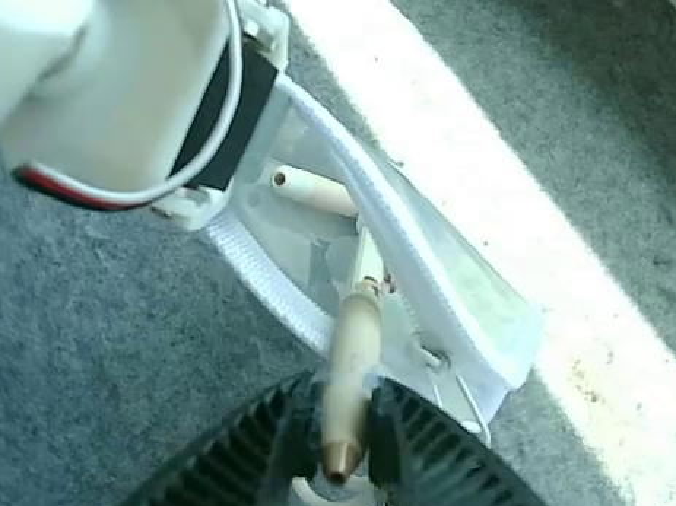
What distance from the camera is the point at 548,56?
0.418 meters

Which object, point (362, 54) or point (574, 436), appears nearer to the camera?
point (574, 436)

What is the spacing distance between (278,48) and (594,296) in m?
0.284

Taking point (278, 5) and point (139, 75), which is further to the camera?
point (278, 5)

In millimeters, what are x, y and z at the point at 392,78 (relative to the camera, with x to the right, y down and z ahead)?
(33, -106, 399)

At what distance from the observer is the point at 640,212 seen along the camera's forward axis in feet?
1.273

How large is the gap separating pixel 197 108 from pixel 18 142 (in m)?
0.032

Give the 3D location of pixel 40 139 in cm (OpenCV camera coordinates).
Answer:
(-5.2, -2.0, 12.1)

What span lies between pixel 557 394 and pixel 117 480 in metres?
0.224

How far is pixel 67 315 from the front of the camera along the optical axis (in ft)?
1.087

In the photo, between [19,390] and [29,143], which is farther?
[19,390]

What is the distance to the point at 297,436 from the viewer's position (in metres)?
0.114

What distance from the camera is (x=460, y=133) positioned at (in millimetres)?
392

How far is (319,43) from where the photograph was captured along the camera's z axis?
401mm

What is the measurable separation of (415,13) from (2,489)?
0.344m

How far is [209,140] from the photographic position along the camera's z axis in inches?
4.79

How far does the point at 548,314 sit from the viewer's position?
36.0cm
